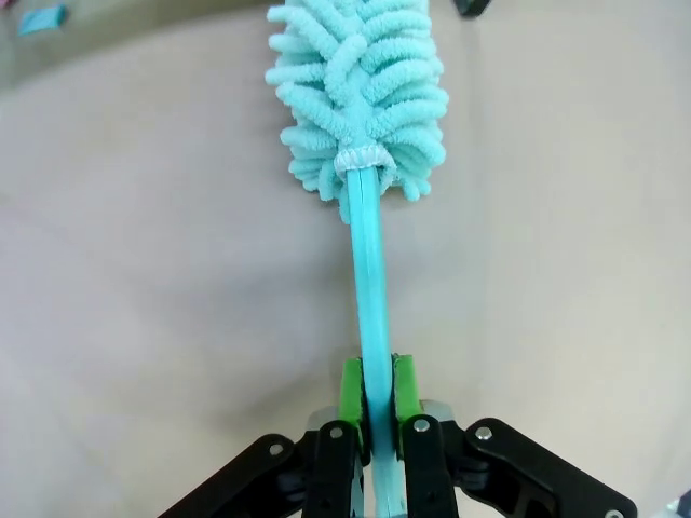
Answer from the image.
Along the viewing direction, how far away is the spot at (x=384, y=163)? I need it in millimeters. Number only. 126
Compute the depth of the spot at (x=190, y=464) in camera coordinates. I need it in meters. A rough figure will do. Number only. 0.18
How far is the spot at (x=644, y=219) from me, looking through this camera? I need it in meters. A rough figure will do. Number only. 0.21
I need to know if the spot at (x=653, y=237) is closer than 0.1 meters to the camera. Nope.
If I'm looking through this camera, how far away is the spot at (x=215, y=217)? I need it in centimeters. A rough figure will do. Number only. 18
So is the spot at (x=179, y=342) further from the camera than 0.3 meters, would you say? Nope.
